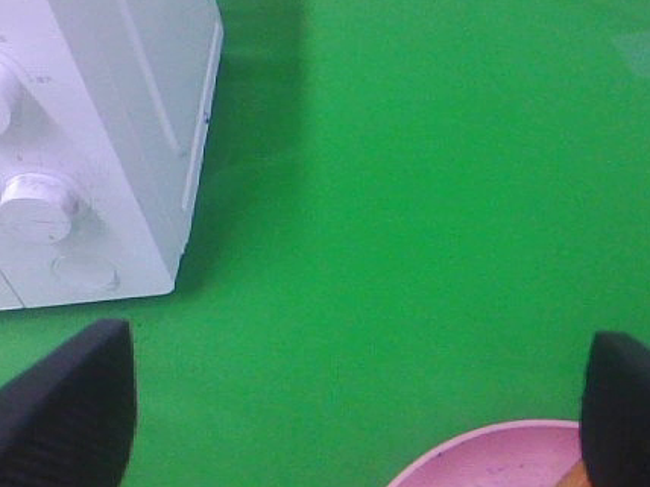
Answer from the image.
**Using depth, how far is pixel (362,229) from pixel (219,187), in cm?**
11.3 cm

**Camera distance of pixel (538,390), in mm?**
414 mm

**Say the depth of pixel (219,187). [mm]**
546 mm

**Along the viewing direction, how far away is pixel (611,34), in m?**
0.595 m

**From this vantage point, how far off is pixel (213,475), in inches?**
16.3 in

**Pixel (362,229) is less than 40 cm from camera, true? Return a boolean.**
False

